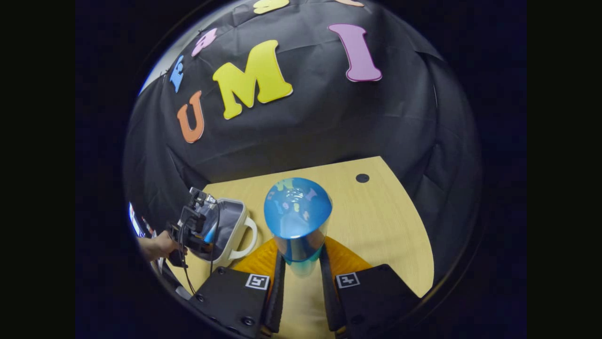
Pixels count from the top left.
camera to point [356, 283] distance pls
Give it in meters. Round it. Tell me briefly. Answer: Close to 0.07 meters.
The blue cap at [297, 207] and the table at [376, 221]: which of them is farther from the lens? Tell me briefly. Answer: The table, by depth.
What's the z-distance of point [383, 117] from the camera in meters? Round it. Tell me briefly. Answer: 0.55 meters.
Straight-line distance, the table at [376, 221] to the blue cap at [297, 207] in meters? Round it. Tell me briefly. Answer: Somewhere around 0.42 meters.
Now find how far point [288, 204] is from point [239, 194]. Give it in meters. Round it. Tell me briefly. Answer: Somewhere around 0.72 meters.
